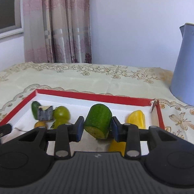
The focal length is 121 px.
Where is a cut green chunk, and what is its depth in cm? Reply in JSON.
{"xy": [98, 120], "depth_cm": 12.7}
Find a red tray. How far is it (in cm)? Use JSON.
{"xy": [85, 96], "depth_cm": 29.0}
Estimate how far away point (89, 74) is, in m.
0.467
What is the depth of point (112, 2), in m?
0.938
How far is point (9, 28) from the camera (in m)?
0.730
